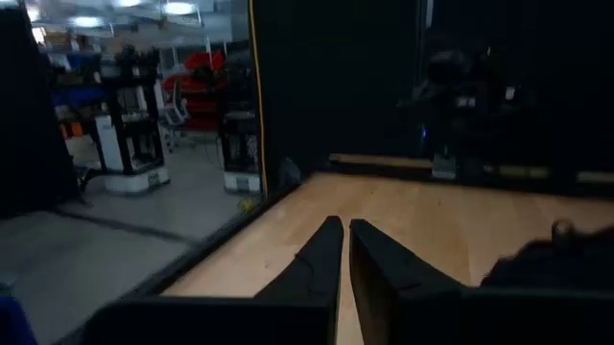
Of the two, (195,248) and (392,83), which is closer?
(195,248)

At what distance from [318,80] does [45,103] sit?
262.9cm

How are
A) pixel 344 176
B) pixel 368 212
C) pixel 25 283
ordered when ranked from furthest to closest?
pixel 25 283, pixel 344 176, pixel 368 212

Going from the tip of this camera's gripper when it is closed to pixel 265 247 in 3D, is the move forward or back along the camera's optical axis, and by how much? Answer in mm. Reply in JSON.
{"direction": "forward", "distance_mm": 374}

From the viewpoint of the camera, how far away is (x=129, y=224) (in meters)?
2.528

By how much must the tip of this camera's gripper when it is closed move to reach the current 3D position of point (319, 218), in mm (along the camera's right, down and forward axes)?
(9, 59, 461)

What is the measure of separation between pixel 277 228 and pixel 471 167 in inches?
17.98

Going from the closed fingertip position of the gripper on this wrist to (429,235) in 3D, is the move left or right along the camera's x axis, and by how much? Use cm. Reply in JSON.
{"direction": "right", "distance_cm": 18.3}

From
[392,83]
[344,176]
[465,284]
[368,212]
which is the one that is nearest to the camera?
[465,284]

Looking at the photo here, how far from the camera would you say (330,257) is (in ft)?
0.234

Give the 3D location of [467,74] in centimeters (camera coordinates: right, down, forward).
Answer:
(29.2, -18.9, 57.0)

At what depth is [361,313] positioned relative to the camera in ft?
0.271

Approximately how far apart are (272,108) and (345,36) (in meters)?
0.508

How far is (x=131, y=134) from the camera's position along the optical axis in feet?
9.764

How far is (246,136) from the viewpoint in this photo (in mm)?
2907

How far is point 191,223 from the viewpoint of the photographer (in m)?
2.493

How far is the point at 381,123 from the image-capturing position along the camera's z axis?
1.318m

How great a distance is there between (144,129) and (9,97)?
0.985 meters

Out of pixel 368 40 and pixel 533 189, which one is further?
pixel 368 40

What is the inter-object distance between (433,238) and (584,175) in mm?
444

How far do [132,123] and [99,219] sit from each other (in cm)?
93.6

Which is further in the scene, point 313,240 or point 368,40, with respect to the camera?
point 368,40

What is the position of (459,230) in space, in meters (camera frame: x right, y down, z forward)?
(0.248, 0.090, 0.512)

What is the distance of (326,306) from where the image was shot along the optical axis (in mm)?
34

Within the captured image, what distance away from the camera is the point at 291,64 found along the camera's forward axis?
146.1 centimetres

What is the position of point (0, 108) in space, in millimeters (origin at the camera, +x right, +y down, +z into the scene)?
(-2442, -535, 2433)

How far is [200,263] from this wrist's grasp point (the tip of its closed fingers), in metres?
0.396
